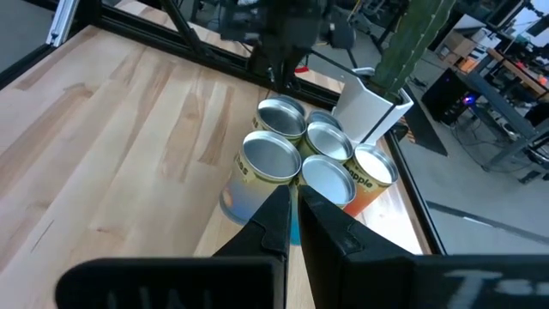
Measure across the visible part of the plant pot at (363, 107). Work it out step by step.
Physical size ≈ 12.8 cm
Opposite edges: (345, 85), (389, 128)
Size in the image = √((389 - 345)² + (128 - 85)²) = 62 px
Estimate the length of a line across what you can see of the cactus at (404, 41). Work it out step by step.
Physical size ≈ 5.9 cm
Opposite edges: (393, 35), (423, 51)
Size in the image = √((423 - 393)² + (51 - 35)²) = 34 px
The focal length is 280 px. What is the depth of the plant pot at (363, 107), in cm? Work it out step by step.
Distance from the camera = focal length × physical size / size in the image = 280 × 12.8 / 62 = 57.8 cm
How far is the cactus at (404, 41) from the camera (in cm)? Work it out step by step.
Distance from the camera = focal length × physical size / size in the image = 280 × 5.9 / 34 = 48.6 cm
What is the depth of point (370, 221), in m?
0.48
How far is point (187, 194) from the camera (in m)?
0.38
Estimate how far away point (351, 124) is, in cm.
58.1
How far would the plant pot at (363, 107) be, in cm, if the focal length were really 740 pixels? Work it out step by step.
Distance from the camera = focal length × physical size / size in the image = 740 × 12.8 / 62 = 152.8 cm
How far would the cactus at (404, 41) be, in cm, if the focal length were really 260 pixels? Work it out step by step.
Distance from the camera = focal length × physical size / size in the image = 260 × 5.9 / 34 = 45.1 cm
